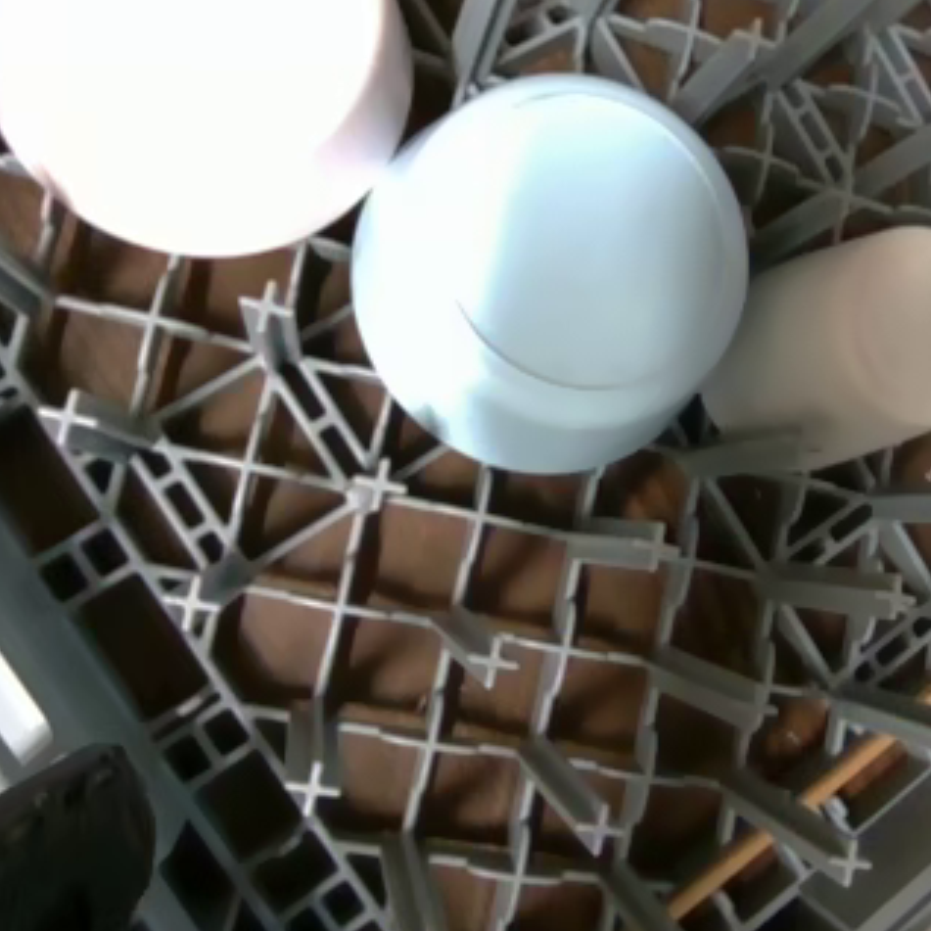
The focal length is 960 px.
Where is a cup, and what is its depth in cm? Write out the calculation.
Pixel: (550, 256)
Edges: (421, 425), (677, 118)
Size in pixels = √((677 - 421)² + (425 - 118)²) = 400 px
True size ≈ 11.2 cm
Distance = focal length × true size / size in pixels = 960 × 11.2 / 400 = 26.9 cm
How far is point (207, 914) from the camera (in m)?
0.275
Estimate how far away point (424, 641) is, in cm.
32.4
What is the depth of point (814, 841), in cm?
29.7
